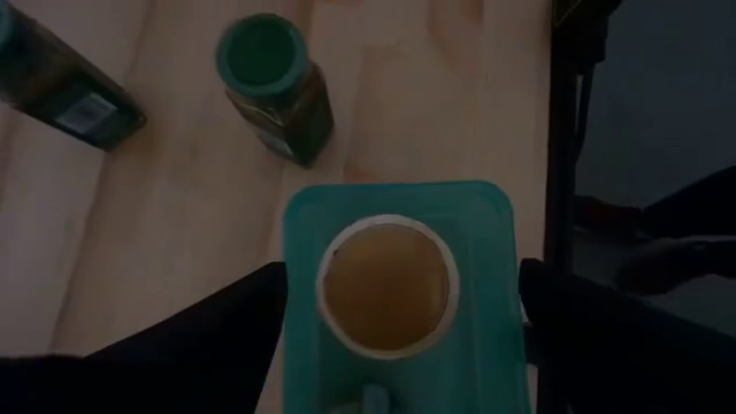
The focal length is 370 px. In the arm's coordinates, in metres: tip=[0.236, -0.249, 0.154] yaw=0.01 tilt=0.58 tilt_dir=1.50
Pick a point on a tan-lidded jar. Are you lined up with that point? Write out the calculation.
Tan-lidded jar: at (385, 286)
Going straight down, the gripper lands at: (387, 281)
Offset right in the picture ~ -0.001 m
Offset up in the picture ~ -0.003 m
Picture right, in the arm's axes = (cos(yaw), sin(yaw)) = (cos(0.01), sin(0.01)) = (1.000, 0.010)
Picture up, in the arm's axes = (-sin(yaw), cos(yaw)) = (-0.010, 1.000)
Move = offset right * picture right + offset up * picture up = -0.001 * (1.000, 0.010) + (-0.003) * (-0.010, 1.000) = (-0.001, -0.003) m
Goal = tip + move = (0.236, -0.249) + (-0.001, -0.003) = (0.235, -0.252) m
Length of the move = sqrt((-0.001)**2 + (-0.003)**2) = 0.003 m
Lined up (within 0.02 m)? 0.003 < 0.02, so yes
